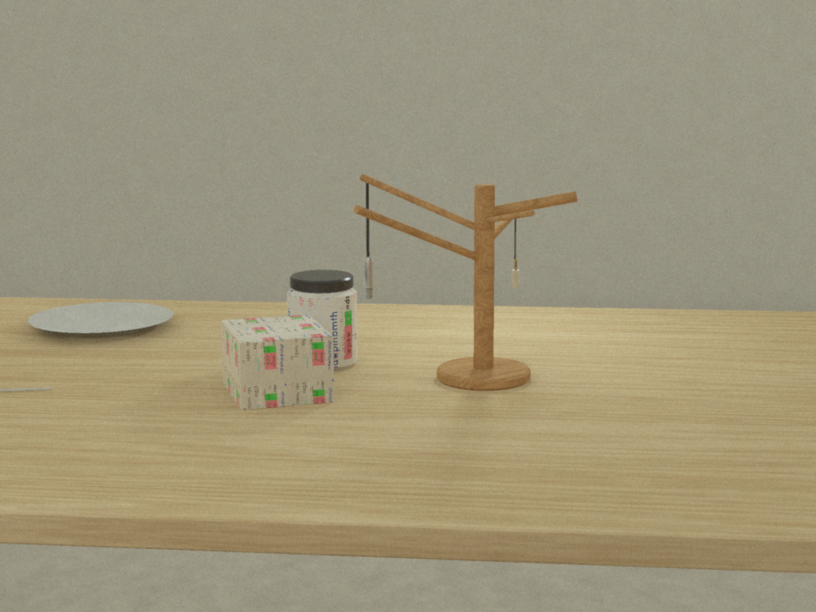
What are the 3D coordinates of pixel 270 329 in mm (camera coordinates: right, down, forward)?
(-152, 26, 1577)

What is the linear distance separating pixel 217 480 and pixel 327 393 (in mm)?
271

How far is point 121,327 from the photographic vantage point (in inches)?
75.27

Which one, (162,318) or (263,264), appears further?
(263,264)

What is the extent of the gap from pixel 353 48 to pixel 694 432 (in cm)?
387.6

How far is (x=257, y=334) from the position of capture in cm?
155.5

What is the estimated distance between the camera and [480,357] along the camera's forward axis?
164.0 cm

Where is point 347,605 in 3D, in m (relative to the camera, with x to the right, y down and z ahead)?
(-0.114, 0.568, 2.709)

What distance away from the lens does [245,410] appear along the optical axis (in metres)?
1.533

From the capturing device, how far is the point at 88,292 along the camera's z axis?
212.43 inches

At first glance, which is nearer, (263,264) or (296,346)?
(296,346)

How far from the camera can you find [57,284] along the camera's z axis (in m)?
5.397

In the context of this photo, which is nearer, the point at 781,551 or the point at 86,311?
the point at 781,551

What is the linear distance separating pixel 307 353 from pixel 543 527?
43.7 centimetres

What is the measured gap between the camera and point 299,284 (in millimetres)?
1676

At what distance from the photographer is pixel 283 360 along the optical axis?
1536mm

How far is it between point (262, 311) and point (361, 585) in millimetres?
953
